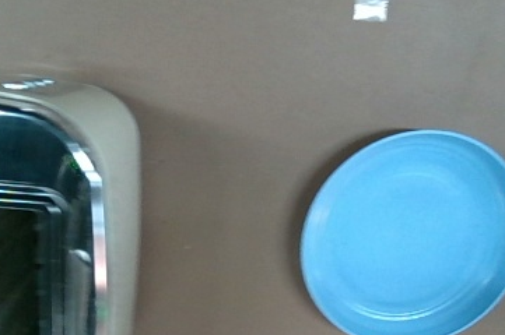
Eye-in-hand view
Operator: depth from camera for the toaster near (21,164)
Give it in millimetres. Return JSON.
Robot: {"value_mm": 266}
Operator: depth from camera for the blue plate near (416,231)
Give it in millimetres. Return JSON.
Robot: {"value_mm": 479}
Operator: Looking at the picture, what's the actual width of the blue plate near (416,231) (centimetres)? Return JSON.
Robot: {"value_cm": 20.0}
